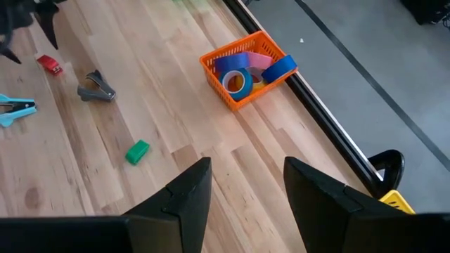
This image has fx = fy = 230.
EE vertical move in image to aim at the orange bin at (256, 43): up
forward distance from the jaw tips along the tool axis to the yellow bin at (392, 199): 0.19 m
lateral and vertical end effector move to the yellow bin at (392, 199): right by 0.24 m and down by 0.17 m
the stapler at (22, 106) approach depth from the jaw tips: 0.25 m
the orange bin at (256, 43) left-right offset from the jaws: right by 0.05 m
the stapler at (22, 106) offset from gripper (L/R): left by 0.34 m
